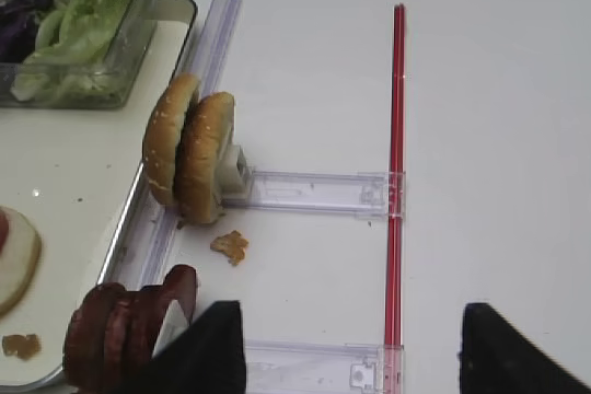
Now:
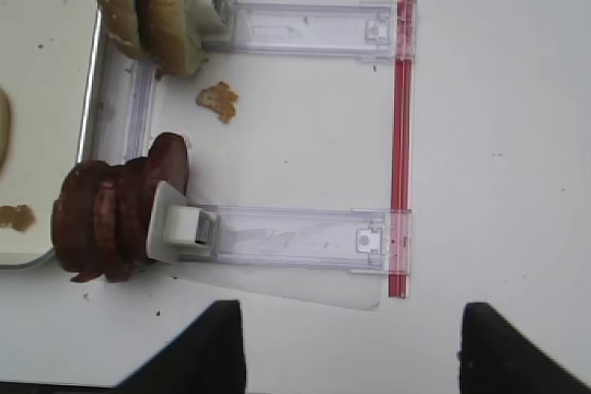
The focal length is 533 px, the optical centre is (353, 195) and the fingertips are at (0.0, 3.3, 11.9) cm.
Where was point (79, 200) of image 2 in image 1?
[96, 313]
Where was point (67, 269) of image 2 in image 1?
[70, 383]
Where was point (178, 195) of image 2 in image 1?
[185, 321]
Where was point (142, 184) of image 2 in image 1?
[155, 304]
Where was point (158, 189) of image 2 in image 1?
[169, 309]
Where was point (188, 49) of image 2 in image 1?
[212, 199]
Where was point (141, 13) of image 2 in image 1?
[178, 166]
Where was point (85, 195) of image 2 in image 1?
[102, 309]
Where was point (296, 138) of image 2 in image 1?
[297, 279]
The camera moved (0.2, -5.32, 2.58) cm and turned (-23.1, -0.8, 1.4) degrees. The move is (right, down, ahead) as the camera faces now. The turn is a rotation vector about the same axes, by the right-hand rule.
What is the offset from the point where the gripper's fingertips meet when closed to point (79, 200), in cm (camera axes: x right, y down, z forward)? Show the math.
Match in image 1: (96, 313)
Lens distortion: small
With the camera's turn undone = (96, 313) rotated by (23.1, 0.8, -1.4) degrees = (108, 101)
Shift in y = 101 - 200 = -99 px
Pixels from centre = 101 - 195 = -94 px
Depth = (focal length · move down - pixels from centre · move ahead) / shift = (533 · (-5.32) - (-94) · 2.58) / (-99) = (-2835.56 - (-242.52)) / (-99) = -2593.04 / (-99) = 26.2 cm
Right of the camera = (x - centre x) · depth / focal length = (79 - 353) · 26.2 / 533 = -13.5 cm
Down from the camera = (y - centre y) · depth / focal length = (200 - 195) · 26.2 / 533 = 0.2 cm
From the fingertips = (right, down, depth) - fingertips = (-13.5, 0.2, 26.2) - (0.0, 3.3, 11.9) = (-13.5, -3.1, 14.3) cm
Would closing now pinch that exact spot? no
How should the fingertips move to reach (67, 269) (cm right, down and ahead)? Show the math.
Match in image 1: (70, 383)
Lens distortion: small
With the camera's turn undone = (70, 383) rotated by (23.1, 0.8, -1.4) degrees = (97, 167)
Shift in y = 167 - 269 = -102 px
Pixels from centre = 167 - 195 = -28 px
Depth = (focal length · move down - pixels from centre · move ahead) / shift = (533 · (-5.32) - (-28) · 2.58) / (-102) = (-2835.56 - (-72.24)) / (-102) = -2763.32 / (-102) = 27.1 cm
Right of the camera ≈ -14.3 cm
Down from the camera ≈ 3.7 cm
From the fingertips = (right, down, depth) - fingertips = (-14.3, 3.7, 27.1) - (0.0, 3.3, 11.9) = (-14.3, 0.4, 15.2) cm
Would closing now pinch that exact spot? no
